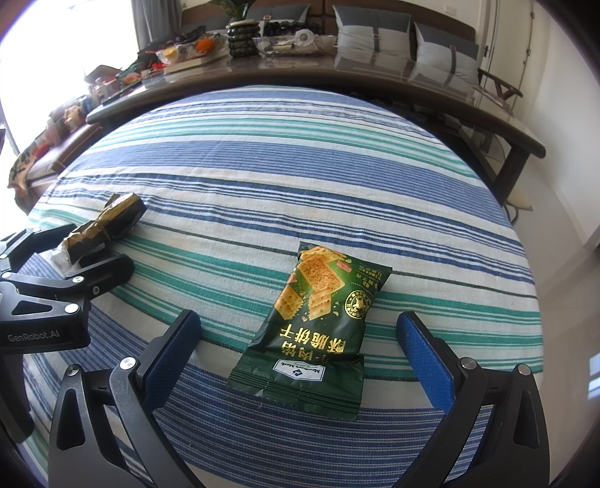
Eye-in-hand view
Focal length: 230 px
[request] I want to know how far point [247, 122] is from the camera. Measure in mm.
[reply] 249
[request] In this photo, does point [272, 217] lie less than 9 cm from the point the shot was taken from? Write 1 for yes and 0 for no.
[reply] 0
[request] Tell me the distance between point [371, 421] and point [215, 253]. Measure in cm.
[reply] 12.7
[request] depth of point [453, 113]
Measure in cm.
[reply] 32.3
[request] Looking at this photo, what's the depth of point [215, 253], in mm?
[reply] 137
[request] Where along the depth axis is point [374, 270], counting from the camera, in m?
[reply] 0.111
